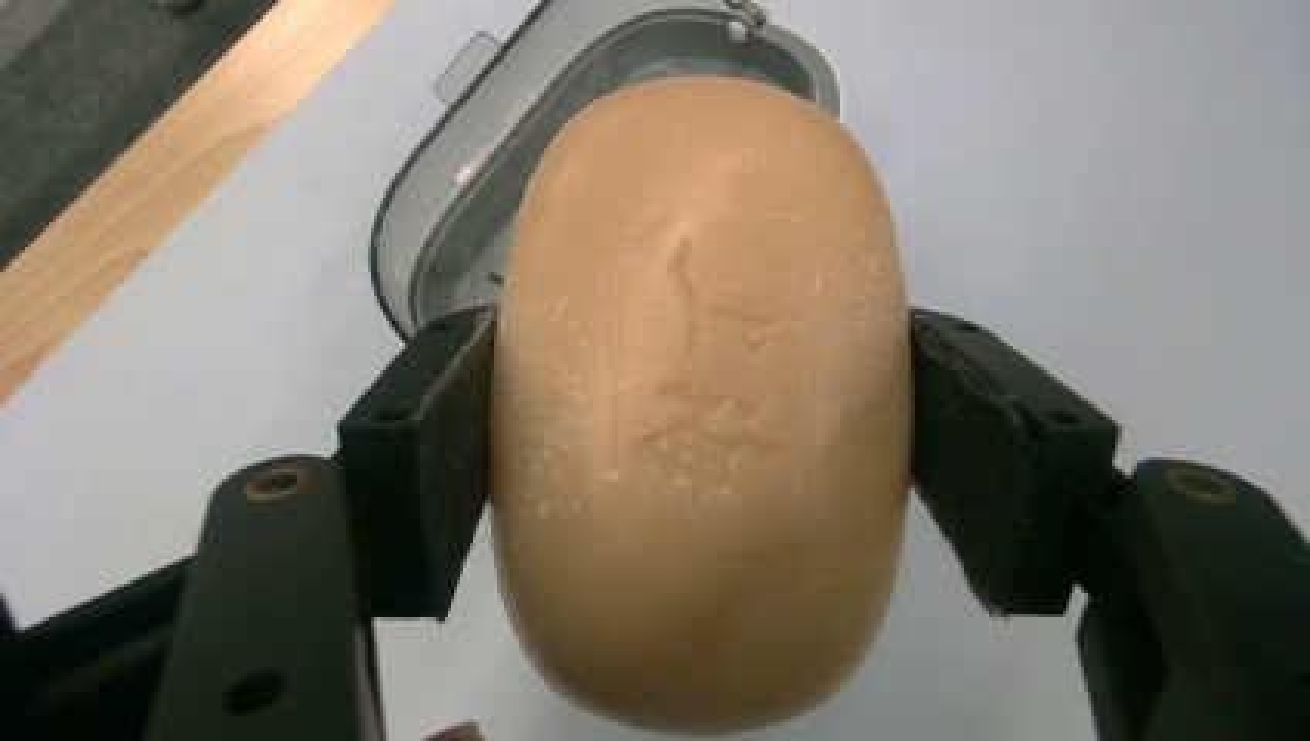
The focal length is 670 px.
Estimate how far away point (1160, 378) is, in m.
0.192
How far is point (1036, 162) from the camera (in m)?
0.209
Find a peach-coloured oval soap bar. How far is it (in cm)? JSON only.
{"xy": [702, 378], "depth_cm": 7.7}
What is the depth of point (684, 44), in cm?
18.2
